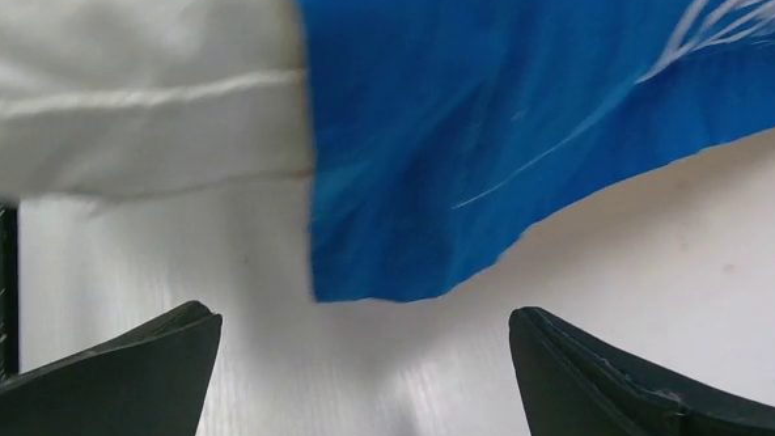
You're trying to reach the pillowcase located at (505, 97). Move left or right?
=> right
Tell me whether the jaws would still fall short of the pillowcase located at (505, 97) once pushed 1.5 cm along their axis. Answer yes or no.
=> yes
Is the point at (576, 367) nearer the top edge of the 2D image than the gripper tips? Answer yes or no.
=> no
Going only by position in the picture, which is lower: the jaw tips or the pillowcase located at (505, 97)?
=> the jaw tips
